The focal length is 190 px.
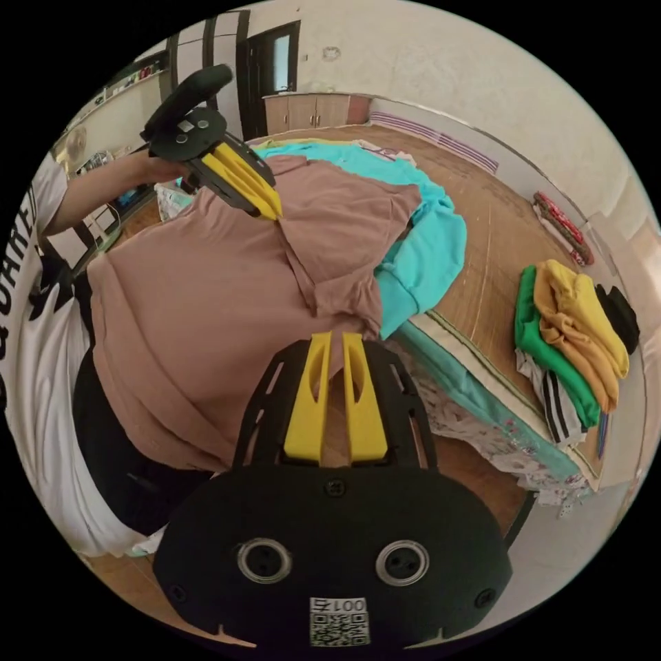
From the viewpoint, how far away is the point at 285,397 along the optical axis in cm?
7.6

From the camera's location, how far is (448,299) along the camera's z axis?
0.875 feet

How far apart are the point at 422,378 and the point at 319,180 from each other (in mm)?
439

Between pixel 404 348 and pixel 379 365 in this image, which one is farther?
pixel 404 348

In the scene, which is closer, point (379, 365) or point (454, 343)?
point (379, 365)

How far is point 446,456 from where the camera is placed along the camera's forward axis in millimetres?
616

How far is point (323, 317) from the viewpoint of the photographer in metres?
0.222

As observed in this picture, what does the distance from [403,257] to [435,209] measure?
0.191 m

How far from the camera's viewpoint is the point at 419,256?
26.2cm

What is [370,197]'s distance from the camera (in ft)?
0.963

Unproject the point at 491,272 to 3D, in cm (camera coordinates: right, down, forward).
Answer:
(34.8, -13.9, 32.2)

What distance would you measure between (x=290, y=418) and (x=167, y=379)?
0.195 metres

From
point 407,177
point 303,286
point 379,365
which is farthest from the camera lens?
point 407,177

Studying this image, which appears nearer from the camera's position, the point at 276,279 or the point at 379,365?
the point at 379,365

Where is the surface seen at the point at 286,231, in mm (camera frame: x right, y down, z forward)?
(-64, -148, 247)

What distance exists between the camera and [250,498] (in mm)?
40

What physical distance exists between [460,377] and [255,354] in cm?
27.3

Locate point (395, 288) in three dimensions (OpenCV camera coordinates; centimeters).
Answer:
(7.8, -5.9, 22.6)

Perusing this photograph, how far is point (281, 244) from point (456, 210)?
53.4 cm

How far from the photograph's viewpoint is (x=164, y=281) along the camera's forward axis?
0.698 feet

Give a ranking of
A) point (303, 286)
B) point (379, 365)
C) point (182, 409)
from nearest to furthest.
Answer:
point (379, 365), point (182, 409), point (303, 286)

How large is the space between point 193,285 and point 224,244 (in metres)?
0.081

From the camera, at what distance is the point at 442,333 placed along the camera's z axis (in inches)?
9.56
